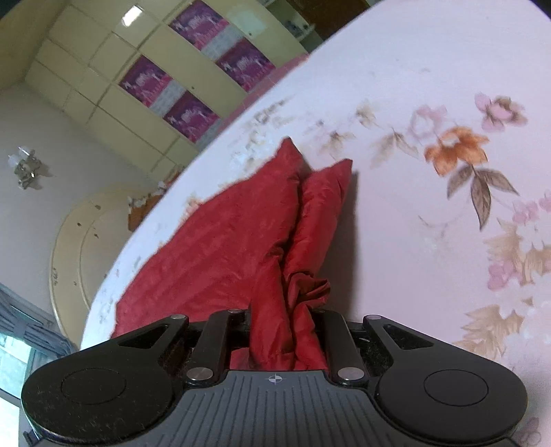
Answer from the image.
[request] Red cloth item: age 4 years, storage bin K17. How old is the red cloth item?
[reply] The red cloth item is 4 years old.
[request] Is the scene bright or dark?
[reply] The scene is fairly bright, with soft light across it.
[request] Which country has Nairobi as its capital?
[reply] Nairobi is the capital of Kenya.
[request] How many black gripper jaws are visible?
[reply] Two jaws
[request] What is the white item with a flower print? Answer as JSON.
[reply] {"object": "floral sheet"}
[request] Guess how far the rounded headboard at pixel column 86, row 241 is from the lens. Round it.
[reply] around 5 feet
